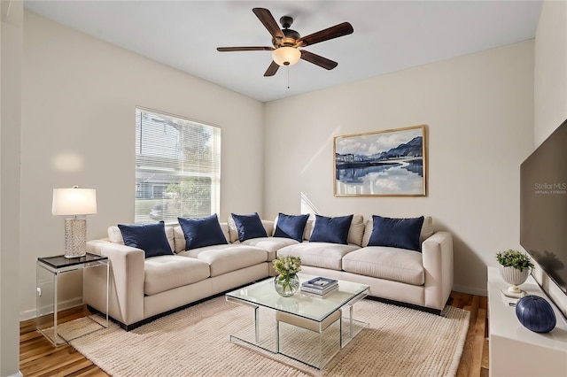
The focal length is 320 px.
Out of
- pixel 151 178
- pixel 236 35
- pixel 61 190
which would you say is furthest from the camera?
pixel 151 178

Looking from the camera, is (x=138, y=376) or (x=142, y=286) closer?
(x=138, y=376)

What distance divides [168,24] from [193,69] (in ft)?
3.60

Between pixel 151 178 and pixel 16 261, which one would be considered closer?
pixel 16 261

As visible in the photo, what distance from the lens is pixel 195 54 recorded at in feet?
12.2

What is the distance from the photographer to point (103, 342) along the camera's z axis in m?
2.42

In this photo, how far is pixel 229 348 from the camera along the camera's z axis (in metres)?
2.35

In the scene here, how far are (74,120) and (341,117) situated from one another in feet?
11.0

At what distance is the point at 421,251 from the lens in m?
3.53

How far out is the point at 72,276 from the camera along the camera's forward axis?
10.5 feet

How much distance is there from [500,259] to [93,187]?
3829 mm

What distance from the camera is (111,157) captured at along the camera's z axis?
11.6ft

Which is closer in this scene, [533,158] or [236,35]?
[533,158]

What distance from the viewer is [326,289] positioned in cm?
250

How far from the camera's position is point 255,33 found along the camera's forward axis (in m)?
3.21

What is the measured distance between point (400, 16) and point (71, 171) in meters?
3.51

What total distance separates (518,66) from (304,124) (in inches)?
110

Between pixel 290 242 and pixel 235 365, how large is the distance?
2264 mm

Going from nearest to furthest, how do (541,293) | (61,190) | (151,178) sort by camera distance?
(541,293) → (61,190) → (151,178)

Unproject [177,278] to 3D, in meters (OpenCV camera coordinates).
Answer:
(-0.99, 0.84, 2.95)

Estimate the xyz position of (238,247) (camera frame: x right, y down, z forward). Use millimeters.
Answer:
(-537, 707, 3783)

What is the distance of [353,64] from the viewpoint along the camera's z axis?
3.95 m

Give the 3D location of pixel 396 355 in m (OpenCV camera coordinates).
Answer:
(0.81, 1.19, 2.25)
